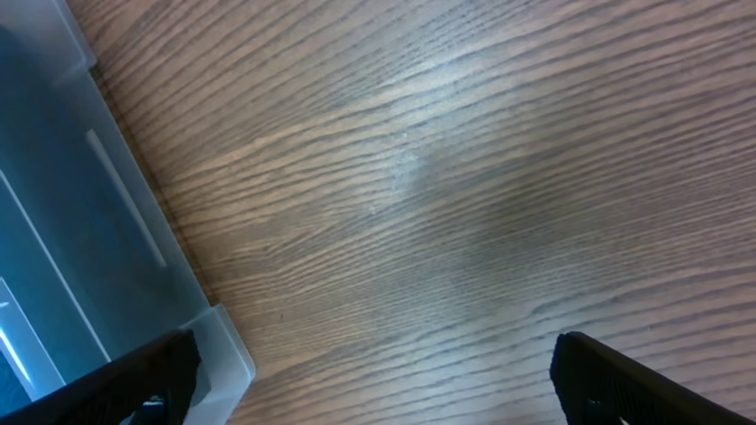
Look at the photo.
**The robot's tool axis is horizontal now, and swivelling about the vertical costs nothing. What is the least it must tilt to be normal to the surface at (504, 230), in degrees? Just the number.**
90

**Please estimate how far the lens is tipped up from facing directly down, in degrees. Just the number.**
19

